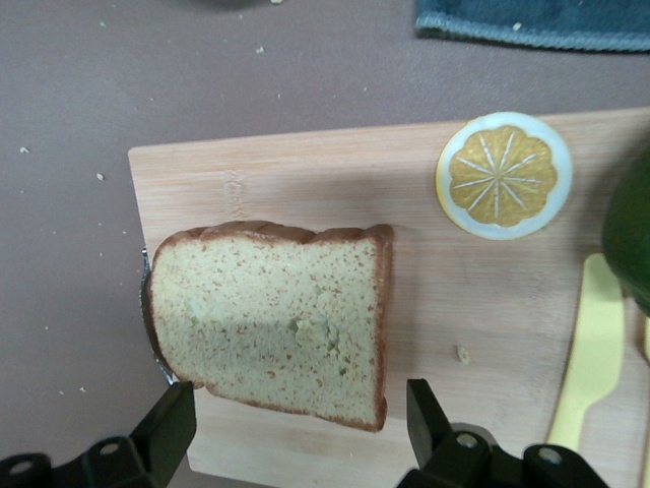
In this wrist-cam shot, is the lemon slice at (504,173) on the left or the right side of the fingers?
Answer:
It's right for the lemon slice at (504,173).
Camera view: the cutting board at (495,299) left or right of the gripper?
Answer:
Right for the cutting board at (495,299).
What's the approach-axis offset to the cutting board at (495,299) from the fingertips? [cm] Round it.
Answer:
That'd be 4cm.
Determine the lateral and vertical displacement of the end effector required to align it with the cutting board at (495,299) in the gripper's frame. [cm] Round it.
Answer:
Go 10cm to the right and 3cm up.
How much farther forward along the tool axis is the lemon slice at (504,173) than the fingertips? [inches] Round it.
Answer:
The lemon slice at (504,173) is 1in ahead.
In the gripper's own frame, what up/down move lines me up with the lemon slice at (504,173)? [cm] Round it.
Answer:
Move the gripper 9cm up.
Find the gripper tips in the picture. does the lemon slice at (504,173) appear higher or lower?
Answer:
In the picture, the lemon slice at (504,173) appears higher than the gripper tips.
